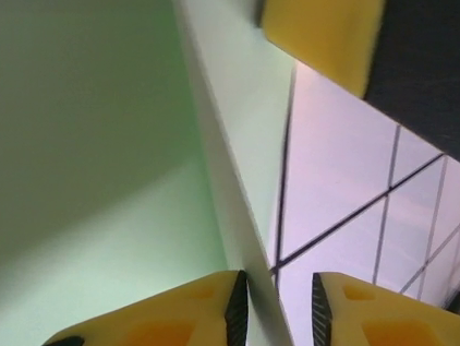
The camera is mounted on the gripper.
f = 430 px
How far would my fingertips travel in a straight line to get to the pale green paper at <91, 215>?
48 mm.
